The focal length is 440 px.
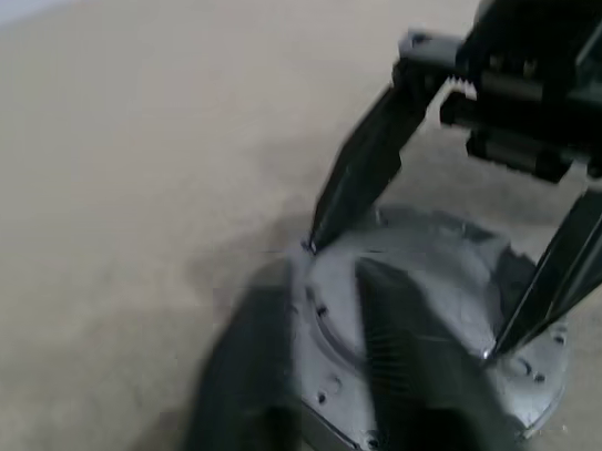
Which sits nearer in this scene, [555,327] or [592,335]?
[555,327]

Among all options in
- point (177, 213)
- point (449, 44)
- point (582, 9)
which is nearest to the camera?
point (582, 9)

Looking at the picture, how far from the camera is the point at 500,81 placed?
13.9cm

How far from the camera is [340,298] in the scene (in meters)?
0.138

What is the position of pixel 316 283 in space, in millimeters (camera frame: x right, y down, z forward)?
(5, 19, 143)

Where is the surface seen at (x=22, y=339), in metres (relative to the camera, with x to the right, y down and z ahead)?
(-0.122, 0.050, 0.183)

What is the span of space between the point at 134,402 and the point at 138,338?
0.030m

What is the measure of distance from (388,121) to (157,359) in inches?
5.09

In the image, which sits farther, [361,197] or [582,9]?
[361,197]

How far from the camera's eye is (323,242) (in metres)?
0.156

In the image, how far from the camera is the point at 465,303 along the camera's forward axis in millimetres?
132

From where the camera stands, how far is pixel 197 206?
0.245m

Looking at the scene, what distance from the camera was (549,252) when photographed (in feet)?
0.396

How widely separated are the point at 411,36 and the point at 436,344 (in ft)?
0.417

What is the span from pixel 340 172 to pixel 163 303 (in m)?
0.101

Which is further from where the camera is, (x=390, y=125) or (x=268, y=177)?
(x=268, y=177)

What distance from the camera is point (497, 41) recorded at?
5.30 inches

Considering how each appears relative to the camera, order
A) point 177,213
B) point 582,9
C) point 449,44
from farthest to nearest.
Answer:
1. point 177,213
2. point 449,44
3. point 582,9

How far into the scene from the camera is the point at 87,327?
0.186 meters

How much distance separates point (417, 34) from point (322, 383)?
0.125m

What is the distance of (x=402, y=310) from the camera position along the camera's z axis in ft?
0.257

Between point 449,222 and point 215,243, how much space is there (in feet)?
0.379

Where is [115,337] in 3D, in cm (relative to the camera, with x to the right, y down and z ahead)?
(-7.9, 4.8, 18.1)
